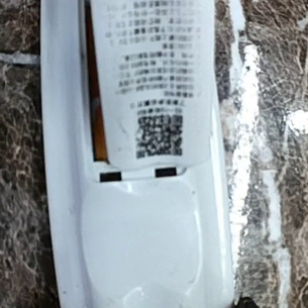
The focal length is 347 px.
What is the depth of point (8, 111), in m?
0.10
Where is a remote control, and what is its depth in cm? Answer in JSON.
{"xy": [142, 274], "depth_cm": 8.1}
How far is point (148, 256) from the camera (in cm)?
8.1
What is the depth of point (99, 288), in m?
0.08
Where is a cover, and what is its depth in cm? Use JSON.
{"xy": [150, 62], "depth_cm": 6.8}
